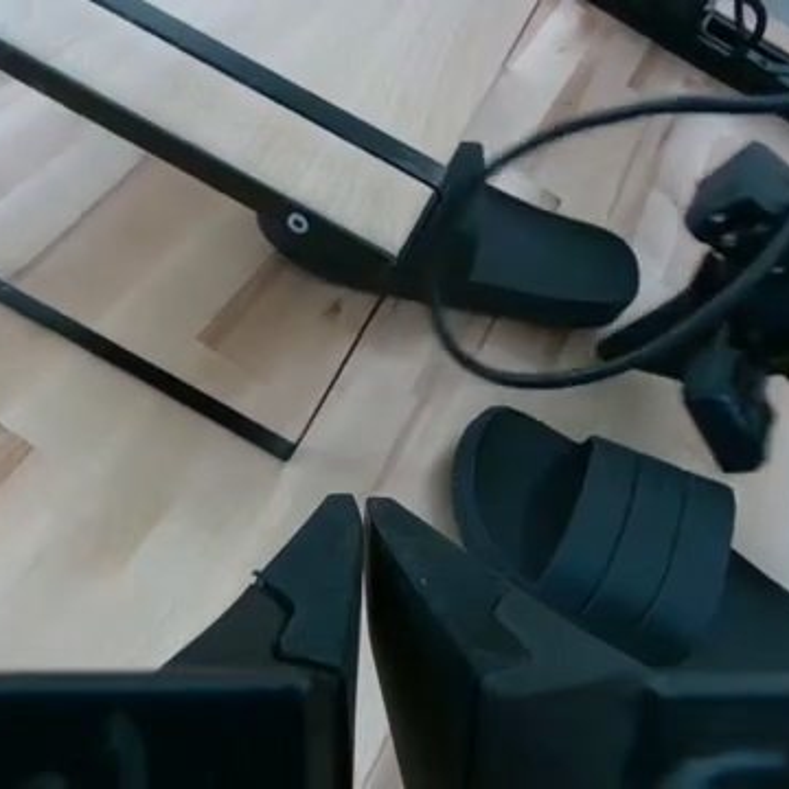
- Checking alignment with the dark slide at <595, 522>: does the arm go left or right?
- Right
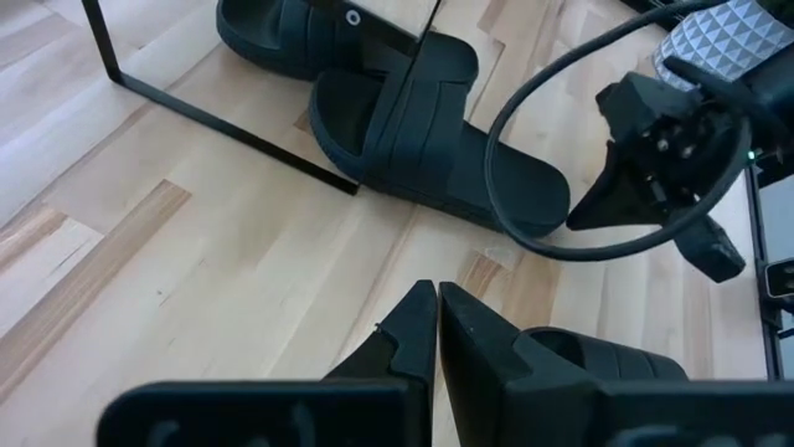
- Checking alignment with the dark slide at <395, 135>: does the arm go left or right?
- Left
